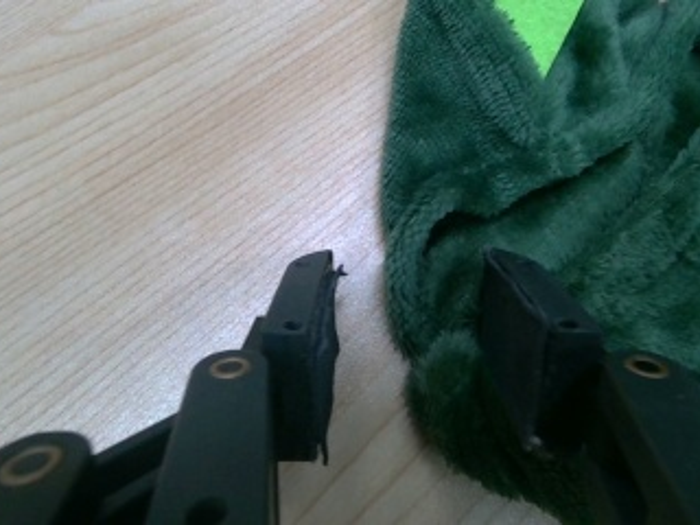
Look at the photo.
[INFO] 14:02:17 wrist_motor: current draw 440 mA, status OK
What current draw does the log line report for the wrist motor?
440 mA
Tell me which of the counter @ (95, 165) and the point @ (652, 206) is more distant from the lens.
The counter, it's more distant.
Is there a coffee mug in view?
No, there isn't.
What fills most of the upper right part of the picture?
It is a dark green, fuzzy piece of fabric.
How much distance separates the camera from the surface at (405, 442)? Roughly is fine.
11 centimeters.
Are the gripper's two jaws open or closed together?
The jaws are open, with a gap between them.
